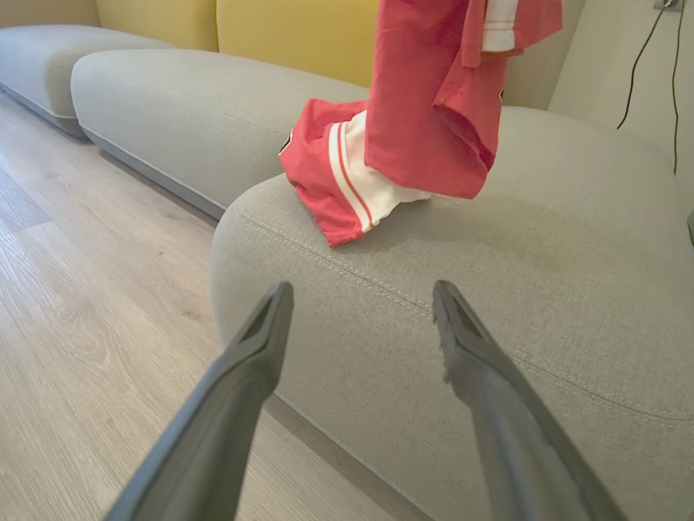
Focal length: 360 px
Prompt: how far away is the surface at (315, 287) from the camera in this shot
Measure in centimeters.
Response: 36.5 centimeters

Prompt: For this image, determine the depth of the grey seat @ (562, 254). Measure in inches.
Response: 13.6 inches

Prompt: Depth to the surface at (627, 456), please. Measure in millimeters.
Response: 249 millimeters

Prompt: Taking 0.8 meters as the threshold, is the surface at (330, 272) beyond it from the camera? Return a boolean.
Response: false

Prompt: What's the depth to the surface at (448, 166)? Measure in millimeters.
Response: 323 millimeters

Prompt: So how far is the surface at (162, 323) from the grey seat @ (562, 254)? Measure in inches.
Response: 28.0 inches

